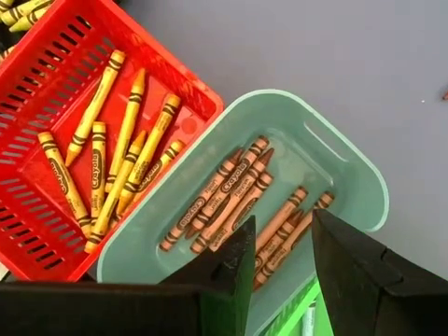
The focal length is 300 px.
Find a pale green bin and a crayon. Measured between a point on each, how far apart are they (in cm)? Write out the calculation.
Pale green bin: at (318, 161), depth ≈ 21.2 cm
Crayon: at (118, 57), depth ≈ 21.2 cm
Offset across the image ≈ 15.9 cm
Depth offset = 21.2 − 21.2 = 0.0 cm
Total distance = √(offset across the image² + depth offset²) = √(15.9² + 0.0²) = 15.9 cm
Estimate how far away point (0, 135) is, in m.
0.195
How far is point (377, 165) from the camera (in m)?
0.217
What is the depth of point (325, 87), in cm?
21.8
